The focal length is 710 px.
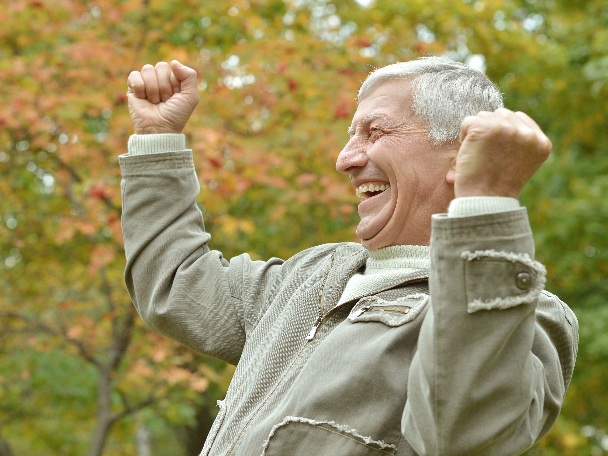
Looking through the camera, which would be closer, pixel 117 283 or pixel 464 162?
pixel 464 162

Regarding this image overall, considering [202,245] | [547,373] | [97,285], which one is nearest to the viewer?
[547,373]

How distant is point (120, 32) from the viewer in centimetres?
580

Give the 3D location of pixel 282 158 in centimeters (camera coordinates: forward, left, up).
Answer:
(510, 16, 50)

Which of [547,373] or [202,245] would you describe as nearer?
[547,373]

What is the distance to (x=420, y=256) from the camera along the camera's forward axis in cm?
161

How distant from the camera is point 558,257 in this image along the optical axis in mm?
9171

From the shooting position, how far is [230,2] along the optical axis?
5.54m

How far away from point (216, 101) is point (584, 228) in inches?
217

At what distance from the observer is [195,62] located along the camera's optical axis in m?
5.13

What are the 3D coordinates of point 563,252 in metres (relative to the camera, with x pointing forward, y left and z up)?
(9.22, -3.38, -0.32)

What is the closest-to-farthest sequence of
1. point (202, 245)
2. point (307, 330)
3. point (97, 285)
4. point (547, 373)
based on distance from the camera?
point (547, 373), point (307, 330), point (202, 245), point (97, 285)

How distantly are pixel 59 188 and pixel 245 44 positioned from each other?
5.79 feet

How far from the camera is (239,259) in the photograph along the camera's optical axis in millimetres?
2001

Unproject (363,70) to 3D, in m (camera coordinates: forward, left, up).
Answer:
(5.76, -0.48, 1.29)

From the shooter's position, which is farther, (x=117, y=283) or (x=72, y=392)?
(x=72, y=392)

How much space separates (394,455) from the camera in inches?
52.2

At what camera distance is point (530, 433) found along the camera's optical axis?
47.3 inches

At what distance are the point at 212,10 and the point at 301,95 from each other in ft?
3.80

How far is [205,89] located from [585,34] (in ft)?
18.9

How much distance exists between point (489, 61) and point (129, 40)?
4283 mm

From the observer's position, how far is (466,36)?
6.96m

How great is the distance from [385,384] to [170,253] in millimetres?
785
